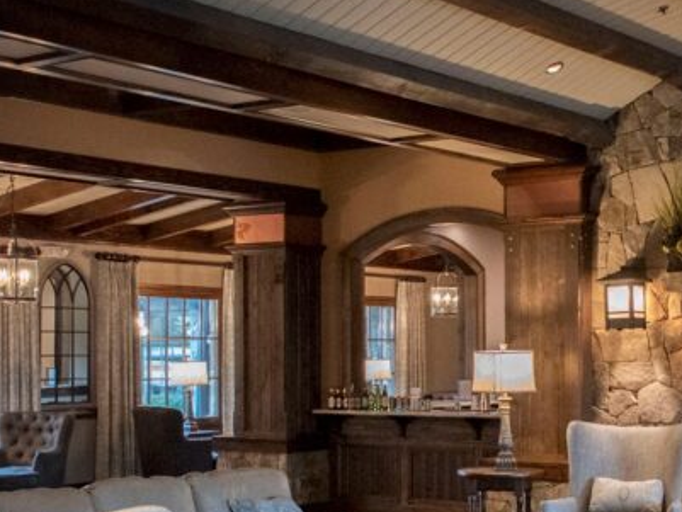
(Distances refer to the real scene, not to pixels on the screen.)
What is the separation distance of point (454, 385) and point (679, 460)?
10066 millimetres

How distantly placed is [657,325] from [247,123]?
138 inches

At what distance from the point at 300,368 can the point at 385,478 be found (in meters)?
1.15

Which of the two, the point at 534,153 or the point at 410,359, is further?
the point at 410,359

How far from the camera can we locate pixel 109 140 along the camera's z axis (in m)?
9.05

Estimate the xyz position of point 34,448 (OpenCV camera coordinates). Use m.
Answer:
(-2.88, 1.84, 12.48)

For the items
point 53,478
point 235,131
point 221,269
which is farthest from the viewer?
point 221,269

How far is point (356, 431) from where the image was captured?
10.4 metres

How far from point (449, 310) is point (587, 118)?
6554 mm

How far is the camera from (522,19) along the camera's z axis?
6.40 metres

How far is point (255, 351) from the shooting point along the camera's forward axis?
34.8 feet

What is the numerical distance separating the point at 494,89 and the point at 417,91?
645mm

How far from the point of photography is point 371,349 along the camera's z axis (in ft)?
56.4

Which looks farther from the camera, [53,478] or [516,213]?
[53,478]

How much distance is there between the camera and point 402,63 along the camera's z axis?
6847 millimetres

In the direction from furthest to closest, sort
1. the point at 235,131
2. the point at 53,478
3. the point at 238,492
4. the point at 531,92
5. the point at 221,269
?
the point at 221,269 > the point at 53,478 > the point at 235,131 > the point at 531,92 > the point at 238,492

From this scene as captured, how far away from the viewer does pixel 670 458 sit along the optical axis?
7.25 m

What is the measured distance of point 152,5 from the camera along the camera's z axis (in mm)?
5644

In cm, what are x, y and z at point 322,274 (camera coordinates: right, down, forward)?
(-15, 16, 1079)

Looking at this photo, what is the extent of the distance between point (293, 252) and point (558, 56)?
3745mm

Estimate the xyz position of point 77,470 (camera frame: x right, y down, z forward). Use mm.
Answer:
(-2703, 2227, 13526)

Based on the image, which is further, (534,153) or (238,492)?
(534,153)

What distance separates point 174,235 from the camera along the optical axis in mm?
14449
